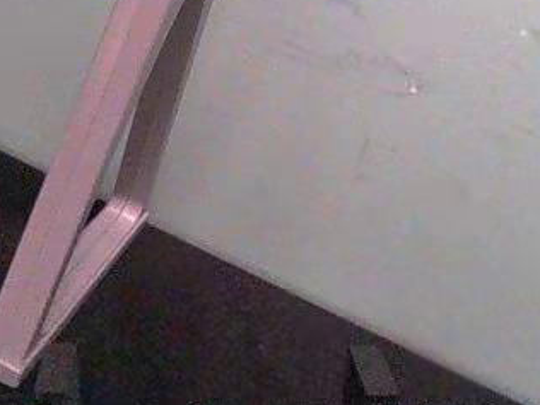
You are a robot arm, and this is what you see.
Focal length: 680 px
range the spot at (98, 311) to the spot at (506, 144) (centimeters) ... 24.6
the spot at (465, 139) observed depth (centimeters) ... 40.0
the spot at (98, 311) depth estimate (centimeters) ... 35.6
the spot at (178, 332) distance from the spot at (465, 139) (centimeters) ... 19.6
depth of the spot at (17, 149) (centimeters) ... 45.0
